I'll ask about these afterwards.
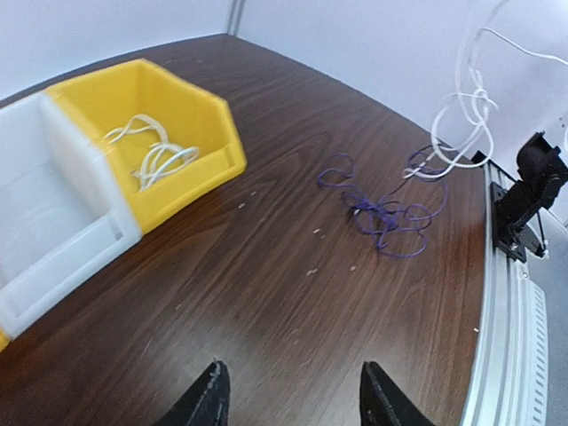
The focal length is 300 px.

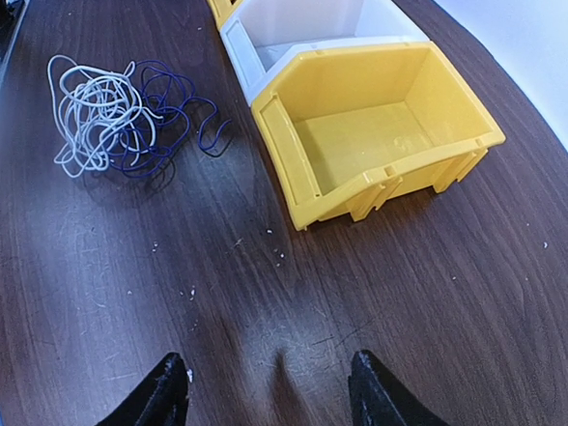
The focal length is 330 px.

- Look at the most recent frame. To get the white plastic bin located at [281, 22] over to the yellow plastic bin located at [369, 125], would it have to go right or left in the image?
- right
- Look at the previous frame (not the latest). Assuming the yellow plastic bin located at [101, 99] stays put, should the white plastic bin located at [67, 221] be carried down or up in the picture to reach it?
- up
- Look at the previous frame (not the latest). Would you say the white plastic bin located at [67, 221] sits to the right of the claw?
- no
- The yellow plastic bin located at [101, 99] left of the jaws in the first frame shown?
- yes
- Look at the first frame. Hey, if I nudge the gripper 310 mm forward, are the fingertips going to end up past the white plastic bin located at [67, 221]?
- yes
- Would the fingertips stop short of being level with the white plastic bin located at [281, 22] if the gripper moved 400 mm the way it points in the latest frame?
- no
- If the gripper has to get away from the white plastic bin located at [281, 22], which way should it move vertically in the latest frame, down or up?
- down
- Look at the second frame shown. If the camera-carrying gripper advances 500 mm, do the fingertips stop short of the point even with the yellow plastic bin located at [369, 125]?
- no
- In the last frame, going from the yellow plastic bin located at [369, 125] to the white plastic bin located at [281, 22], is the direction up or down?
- up
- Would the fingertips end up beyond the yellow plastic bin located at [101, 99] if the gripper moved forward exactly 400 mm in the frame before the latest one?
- yes
